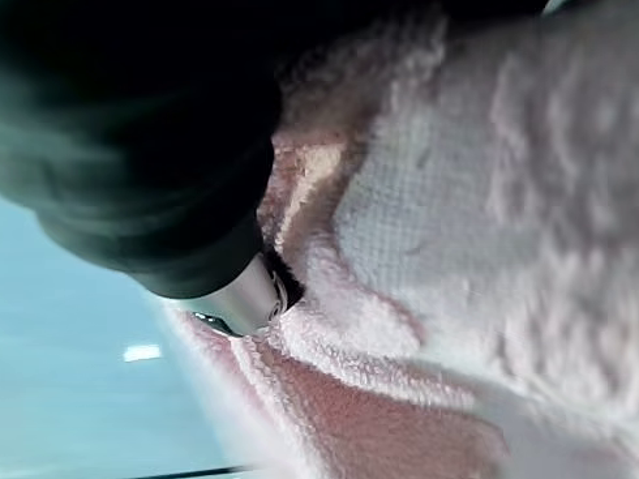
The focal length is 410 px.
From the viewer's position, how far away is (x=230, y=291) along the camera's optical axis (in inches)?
4.03

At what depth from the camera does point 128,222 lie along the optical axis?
75 mm

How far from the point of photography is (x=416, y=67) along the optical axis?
11.5 centimetres

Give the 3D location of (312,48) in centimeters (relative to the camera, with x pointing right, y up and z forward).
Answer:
(-0.1, 4.2, 9.7)

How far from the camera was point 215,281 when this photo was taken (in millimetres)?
98

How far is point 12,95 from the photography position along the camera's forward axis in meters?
0.053

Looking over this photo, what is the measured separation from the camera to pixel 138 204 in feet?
0.226

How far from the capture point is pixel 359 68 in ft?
0.358

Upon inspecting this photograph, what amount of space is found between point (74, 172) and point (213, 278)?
36 millimetres

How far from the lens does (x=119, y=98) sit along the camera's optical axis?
0.053 m

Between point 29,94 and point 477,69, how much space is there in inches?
4.55

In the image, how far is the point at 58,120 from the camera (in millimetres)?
57

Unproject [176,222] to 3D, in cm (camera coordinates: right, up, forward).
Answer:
(-2.5, 0.3, 7.5)

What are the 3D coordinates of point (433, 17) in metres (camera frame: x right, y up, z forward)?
(0.029, 0.055, 0.109)

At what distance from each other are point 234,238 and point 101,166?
0.107 feet
